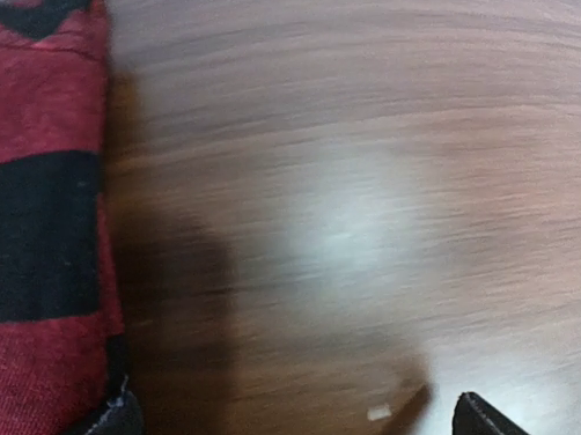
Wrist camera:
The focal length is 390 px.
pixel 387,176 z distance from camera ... 10.8 centimeters
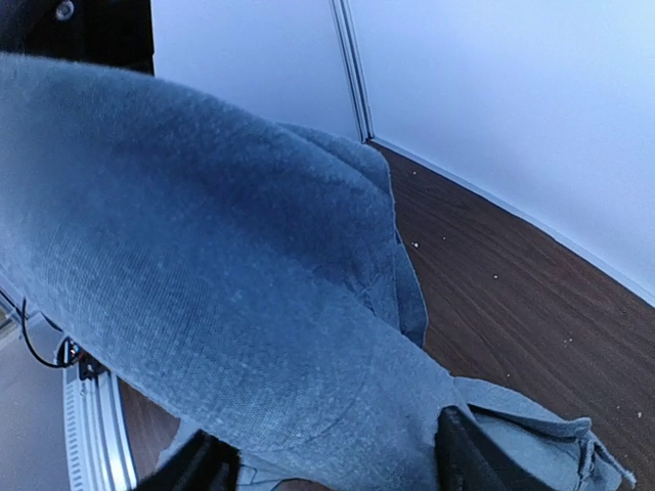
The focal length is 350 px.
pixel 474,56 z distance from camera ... 47.6 centimeters
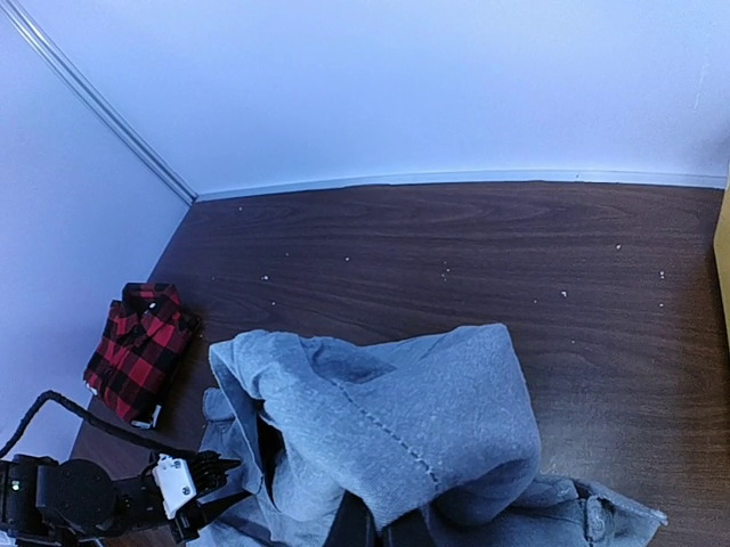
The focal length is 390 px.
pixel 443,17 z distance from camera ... 34.3 centimeters
